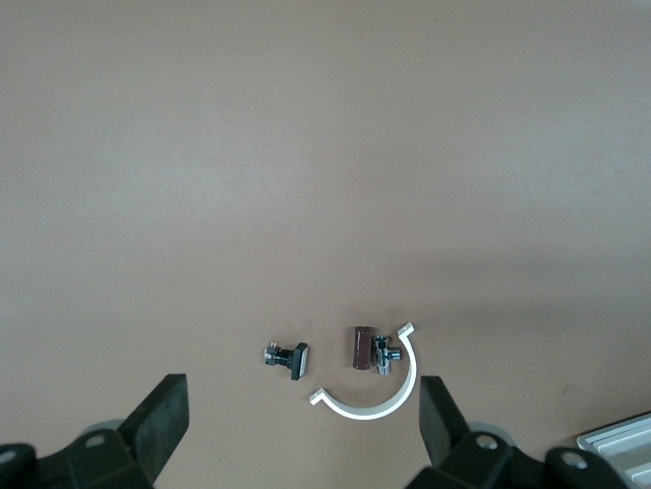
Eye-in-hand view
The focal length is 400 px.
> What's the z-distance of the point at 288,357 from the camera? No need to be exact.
24 in
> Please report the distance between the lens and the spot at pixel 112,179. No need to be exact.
24 in
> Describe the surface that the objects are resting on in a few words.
A plain, smooth beige-grey surface.
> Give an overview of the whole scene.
A mostly empty beige-grey surface holds a few small items near the lower middle: a white curved strip, a dark brown cylinder-like piece and two small dark fittings with metallic-looking parts. Black gripper fingers reach in from the bottom left and bottom right. A light-coloured ridged object is partly visible in the bottom right corner.
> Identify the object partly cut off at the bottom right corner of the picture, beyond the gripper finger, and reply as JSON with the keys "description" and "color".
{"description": "flat object with a ridged edge, partly out of view", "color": "light grey or white"}
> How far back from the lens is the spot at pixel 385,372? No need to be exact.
24 in
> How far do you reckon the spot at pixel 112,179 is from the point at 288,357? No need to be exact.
15 in
